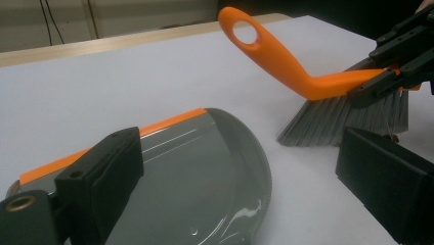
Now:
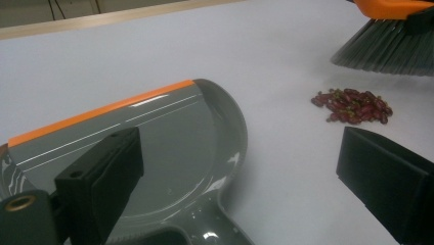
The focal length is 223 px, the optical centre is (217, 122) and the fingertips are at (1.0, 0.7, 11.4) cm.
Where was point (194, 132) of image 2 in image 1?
[212, 164]
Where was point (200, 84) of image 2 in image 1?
[212, 113]
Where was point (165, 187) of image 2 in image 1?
[187, 225]
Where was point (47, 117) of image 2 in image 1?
[59, 150]
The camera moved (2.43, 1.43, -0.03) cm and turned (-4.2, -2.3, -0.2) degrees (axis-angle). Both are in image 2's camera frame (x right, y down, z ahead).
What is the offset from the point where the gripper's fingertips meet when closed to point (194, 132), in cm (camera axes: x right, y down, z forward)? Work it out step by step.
Same point in image 1: (212, 164)
Lens distortion: small
Without the rotation = (212, 164) rotated by (4.2, 2.3, 0.2) degrees = (221, 147)
Shift in x = 221 − 194 = 27 px
Pixels from centre = 221 − 217 = 4 px
Depth = (focal length × move right − pixels from centre × move ahead) / shift = (223 × 2.43 − 4 × (-0.03)) / 27 = (541.89 − (-0.12)) / 27 = 542.01 / 27 = 20.1 cm
Right of the camera = (x − centre x) × depth / focal length = (194 − 217) × 20.1 / 223 = -2.1 cm
Down from the camera = (y − centre y) × depth / focal length = (132 − 122) × 20.1 / 223 = 0.9 cm
From the fingertips = (right, down, depth) − fingertips = (-2.1, 0.9, 20.1) − (1.0, 0.7, 11.4) = (-3.1, 0.2, 8.7) cm
Between the fingers? no
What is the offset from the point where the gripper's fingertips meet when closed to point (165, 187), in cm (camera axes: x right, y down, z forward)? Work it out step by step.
Same point in image 1: (187, 225)
Lens distortion: small
Without the rotation = (187, 225) rotated by (4.2, 2.3, 0.2) degrees = (197, 205)
Shift in x = 197 − 165 = 32 px
Pixels from centre = 197 − 217 = -20 px
Depth = (focal length × move right − pixels from centre × move ahead) / shift = (223 × 2.43 − (-20) × (-0.03)) / 32 = (541.89 − 0.6) / 32 = 541.29 / 32 = 16.9 cm
Right of the camera = (x − centre x) × depth / focal length = (165 − 217) × 16.9 / 223 = -3.9 cm
Down from the camera = (y − centre y) × depth / focal length = (187 − 122) × 16.9 / 223 = 4.9 cm
From the fingertips = (right, down, depth) − fingertips = (-3.9, 4.9, 16.9) − (1.0, 0.7, 11.4) = (-4.9, 4.2, 5.5) cm
Between the fingers? no
